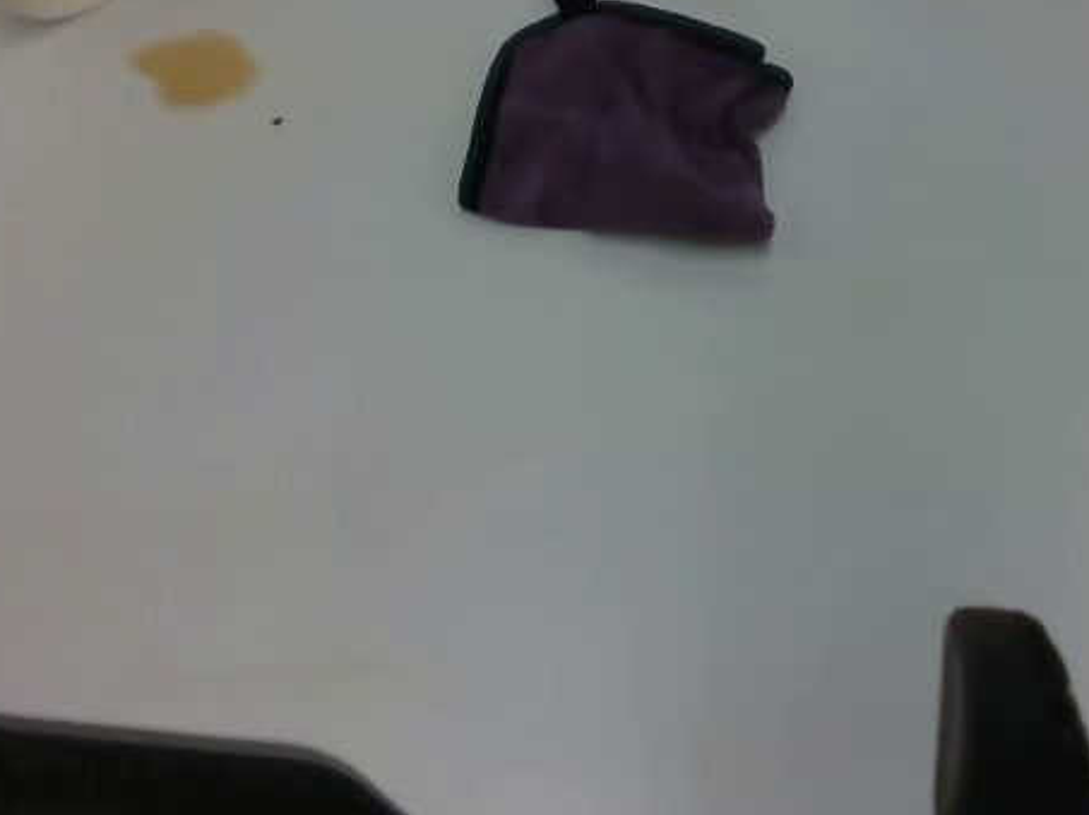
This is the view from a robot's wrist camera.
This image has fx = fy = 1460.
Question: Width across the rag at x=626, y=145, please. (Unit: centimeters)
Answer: 11.8

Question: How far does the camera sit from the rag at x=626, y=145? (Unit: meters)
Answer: 0.568

